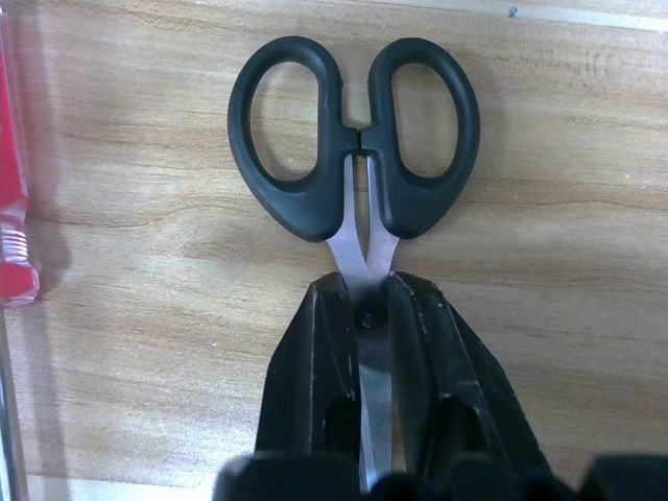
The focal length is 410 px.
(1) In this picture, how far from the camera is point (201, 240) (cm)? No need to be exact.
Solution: About 11 centimeters.
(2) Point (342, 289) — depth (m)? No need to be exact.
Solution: Maybe 0.09 meters.
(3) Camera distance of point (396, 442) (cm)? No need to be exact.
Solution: I'd estimate 10 centimeters.
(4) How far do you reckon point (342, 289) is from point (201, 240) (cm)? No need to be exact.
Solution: approx 5 centimeters
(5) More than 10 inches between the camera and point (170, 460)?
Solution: no
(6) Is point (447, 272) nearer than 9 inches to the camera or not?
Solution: yes
